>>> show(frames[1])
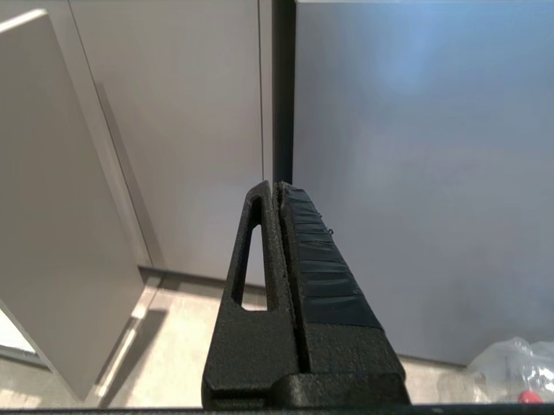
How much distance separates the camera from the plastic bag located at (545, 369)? 67.3 centimeters
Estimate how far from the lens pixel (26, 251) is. 51.8 centimeters
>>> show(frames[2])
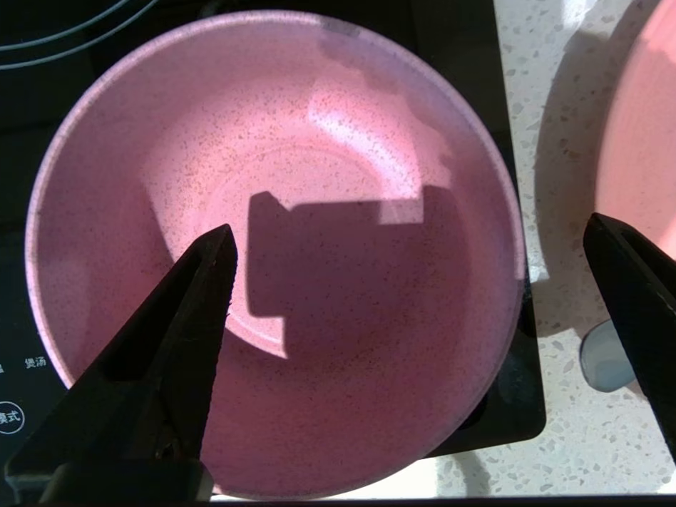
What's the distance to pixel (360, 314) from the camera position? 16.2 centimeters
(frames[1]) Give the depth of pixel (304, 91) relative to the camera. 50.2 centimeters
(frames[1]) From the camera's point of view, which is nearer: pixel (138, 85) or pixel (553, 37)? Pixel (553, 37)
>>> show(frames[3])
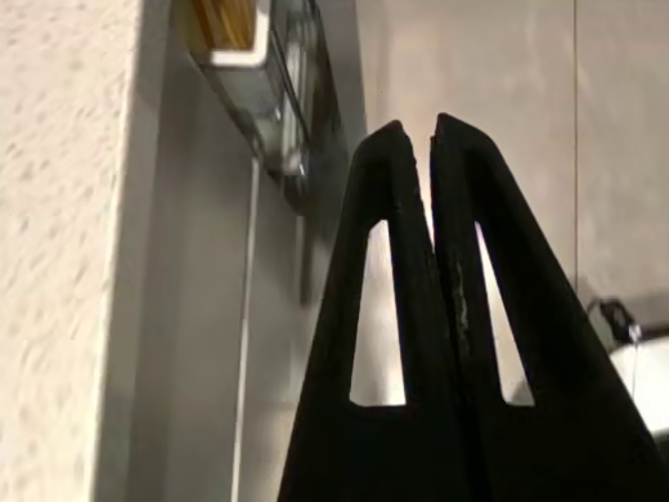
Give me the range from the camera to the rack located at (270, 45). 64.1 centimeters
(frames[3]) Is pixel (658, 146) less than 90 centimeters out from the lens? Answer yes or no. No
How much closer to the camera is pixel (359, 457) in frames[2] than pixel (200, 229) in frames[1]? 71.1 centimeters
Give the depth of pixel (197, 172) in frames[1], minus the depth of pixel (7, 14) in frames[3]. 39.0 centimeters
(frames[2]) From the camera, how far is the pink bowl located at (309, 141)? 15.5 centimeters
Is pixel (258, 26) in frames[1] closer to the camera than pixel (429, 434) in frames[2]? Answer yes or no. No
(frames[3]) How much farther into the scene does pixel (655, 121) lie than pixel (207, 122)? 57.0 centimeters
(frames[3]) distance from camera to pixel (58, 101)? 32.7 centimeters
